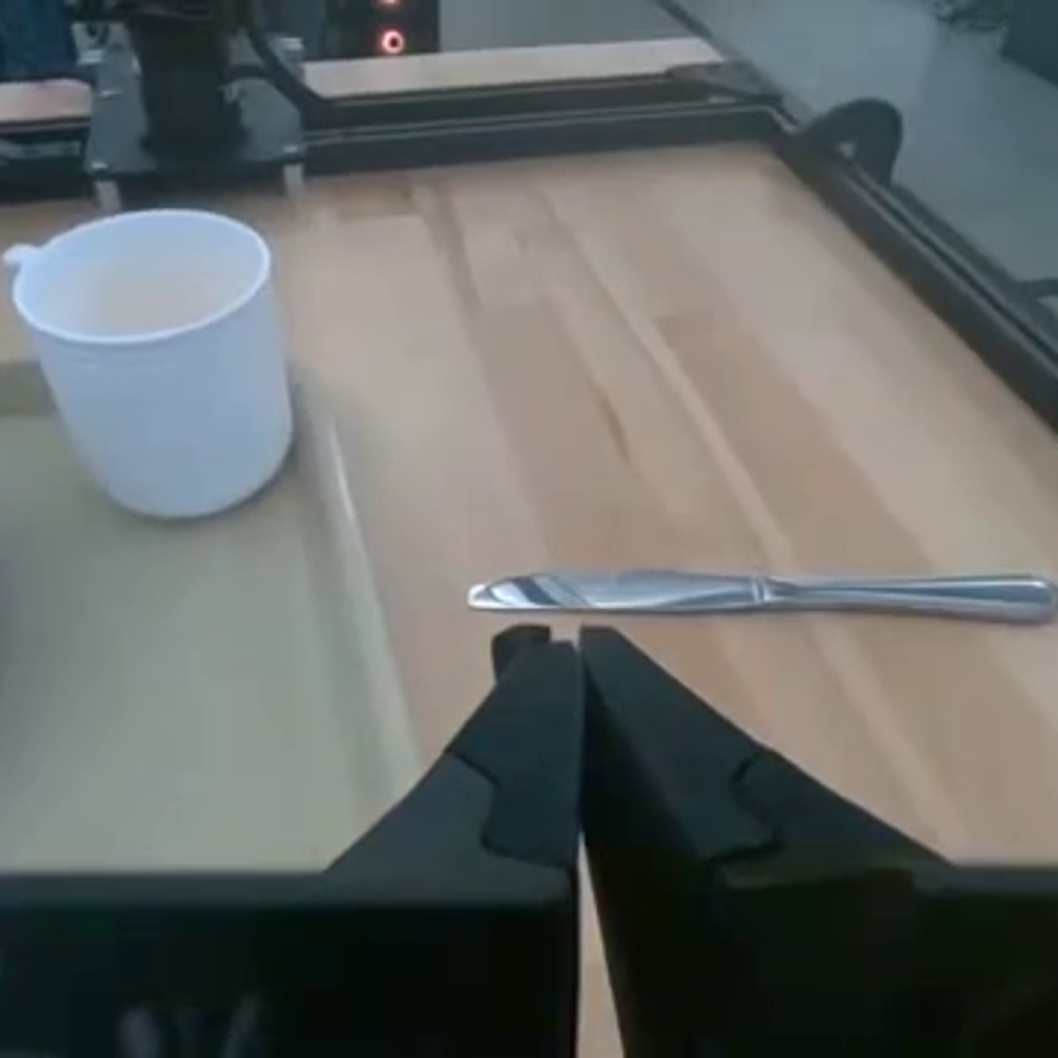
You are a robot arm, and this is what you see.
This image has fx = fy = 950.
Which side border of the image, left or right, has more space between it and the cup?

right

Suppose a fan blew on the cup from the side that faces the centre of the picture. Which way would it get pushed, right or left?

left

